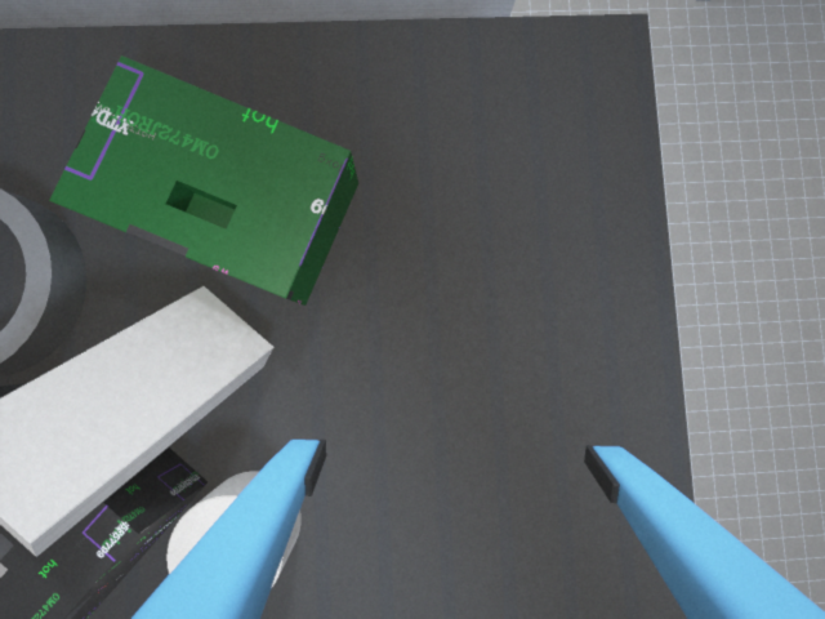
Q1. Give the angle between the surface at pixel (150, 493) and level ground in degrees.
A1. 90

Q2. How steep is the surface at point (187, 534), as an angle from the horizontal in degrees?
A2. 0

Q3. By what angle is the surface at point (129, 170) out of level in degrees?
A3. 0

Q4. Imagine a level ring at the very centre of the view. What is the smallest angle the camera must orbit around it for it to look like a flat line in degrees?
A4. 85

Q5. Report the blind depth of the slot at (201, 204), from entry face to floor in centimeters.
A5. 2

